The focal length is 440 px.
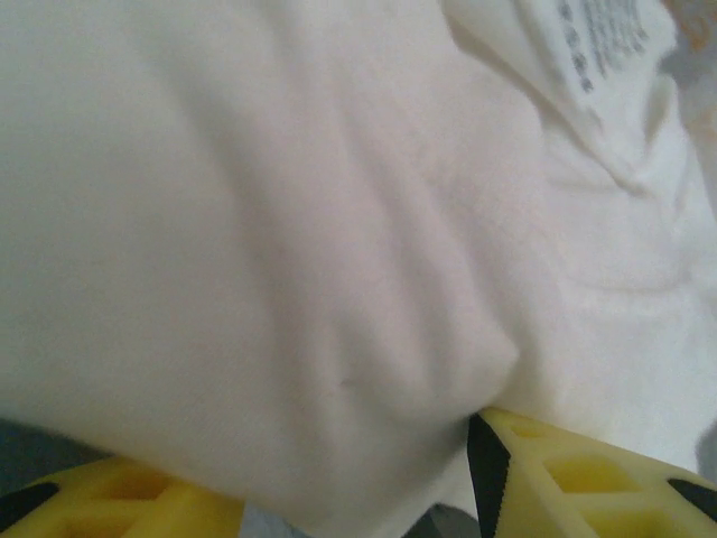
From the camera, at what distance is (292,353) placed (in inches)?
3.17
